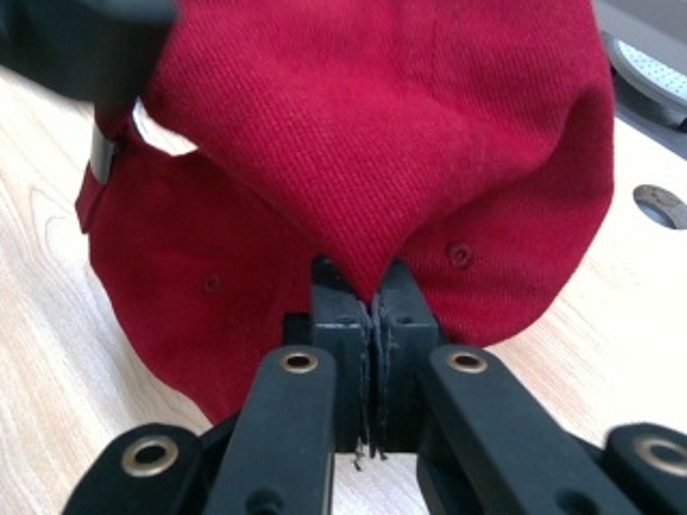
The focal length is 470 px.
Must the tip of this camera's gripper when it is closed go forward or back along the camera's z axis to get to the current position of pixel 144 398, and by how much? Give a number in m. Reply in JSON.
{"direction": "forward", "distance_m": 0.105}

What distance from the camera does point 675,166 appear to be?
17.30 inches

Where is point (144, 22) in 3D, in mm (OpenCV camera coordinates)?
(-29, -35, 66)

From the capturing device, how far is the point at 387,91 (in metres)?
0.101

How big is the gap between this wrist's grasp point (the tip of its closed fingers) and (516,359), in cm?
19.9

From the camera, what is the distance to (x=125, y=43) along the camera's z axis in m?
0.068

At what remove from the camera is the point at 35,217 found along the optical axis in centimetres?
26.4

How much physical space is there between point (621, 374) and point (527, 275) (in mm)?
207

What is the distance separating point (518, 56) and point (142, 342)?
14.0 centimetres

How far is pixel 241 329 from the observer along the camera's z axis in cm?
13.1

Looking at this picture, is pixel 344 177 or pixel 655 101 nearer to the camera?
pixel 344 177

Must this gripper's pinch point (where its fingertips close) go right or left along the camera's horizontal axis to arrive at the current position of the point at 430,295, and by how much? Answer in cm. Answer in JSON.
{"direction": "right", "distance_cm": 2.2}

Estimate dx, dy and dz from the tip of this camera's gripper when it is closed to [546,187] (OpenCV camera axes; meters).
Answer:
(0.050, -0.024, 0.009)

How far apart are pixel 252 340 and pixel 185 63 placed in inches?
2.90

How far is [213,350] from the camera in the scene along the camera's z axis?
137mm

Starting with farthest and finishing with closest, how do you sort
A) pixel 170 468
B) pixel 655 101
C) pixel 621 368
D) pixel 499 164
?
pixel 655 101 > pixel 621 368 > pixel 499 164 > pixel 170 468

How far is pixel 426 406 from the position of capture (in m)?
0.074

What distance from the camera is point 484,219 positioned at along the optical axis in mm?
121

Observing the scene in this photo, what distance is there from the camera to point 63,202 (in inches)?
10.79

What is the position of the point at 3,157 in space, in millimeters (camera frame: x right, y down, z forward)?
(-220, -65, 285)

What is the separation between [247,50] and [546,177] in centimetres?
8.0

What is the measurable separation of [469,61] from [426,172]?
2.8 centimetres

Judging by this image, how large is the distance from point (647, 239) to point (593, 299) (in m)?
0.091

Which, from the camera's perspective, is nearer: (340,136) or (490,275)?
(340,136)

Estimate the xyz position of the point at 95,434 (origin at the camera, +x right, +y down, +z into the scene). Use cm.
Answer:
(-11.3, 8.0, 20.4)

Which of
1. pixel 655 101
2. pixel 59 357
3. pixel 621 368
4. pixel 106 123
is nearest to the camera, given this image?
pixel 106 123
